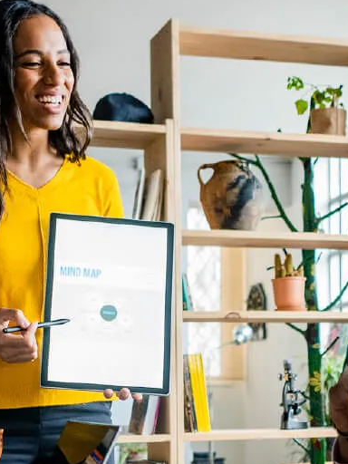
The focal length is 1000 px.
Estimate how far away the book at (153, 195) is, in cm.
381.6
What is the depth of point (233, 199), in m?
4.051
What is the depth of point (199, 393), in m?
3.994
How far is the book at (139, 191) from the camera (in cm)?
387.1
